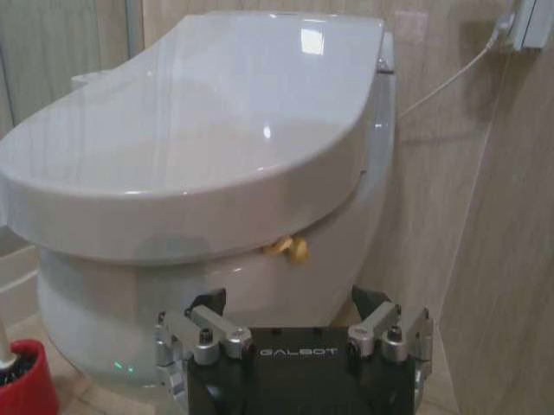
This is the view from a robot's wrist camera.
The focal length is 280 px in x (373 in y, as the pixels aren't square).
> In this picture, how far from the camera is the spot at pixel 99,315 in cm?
Close to 22.1 cm.
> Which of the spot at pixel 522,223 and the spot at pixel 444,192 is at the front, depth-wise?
The spot at pixel 522,223, it seems.
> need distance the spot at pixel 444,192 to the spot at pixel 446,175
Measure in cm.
About 3.2 cm, straight-line.
